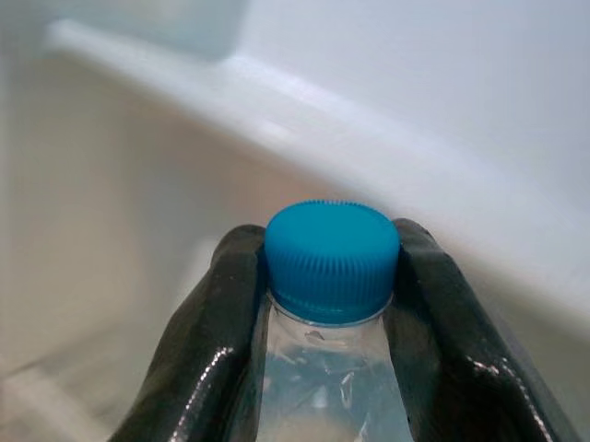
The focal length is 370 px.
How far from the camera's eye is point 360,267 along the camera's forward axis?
7.2cm

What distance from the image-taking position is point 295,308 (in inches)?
3.04

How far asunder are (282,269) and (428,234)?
0.036 m

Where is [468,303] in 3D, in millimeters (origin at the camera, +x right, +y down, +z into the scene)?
(30, 15, 64)

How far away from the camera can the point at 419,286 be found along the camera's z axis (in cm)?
6.7

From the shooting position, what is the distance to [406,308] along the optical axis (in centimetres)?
7.2

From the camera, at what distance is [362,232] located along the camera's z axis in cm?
7.9

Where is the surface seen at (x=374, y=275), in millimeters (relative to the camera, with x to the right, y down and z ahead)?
(16, 12, 73)

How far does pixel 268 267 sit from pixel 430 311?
0.033 metres

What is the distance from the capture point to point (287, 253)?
0.075 metres

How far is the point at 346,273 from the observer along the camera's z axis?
72 mm

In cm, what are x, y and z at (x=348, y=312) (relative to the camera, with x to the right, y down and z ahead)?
(1.1, 1.9, 7.5)

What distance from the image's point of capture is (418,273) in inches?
2.71

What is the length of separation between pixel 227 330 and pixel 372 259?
0.101 ft

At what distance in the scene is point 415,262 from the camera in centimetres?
7.1

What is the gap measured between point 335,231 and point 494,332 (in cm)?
3.4

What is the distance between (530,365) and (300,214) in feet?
0.168

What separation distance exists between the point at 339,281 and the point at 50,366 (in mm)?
267
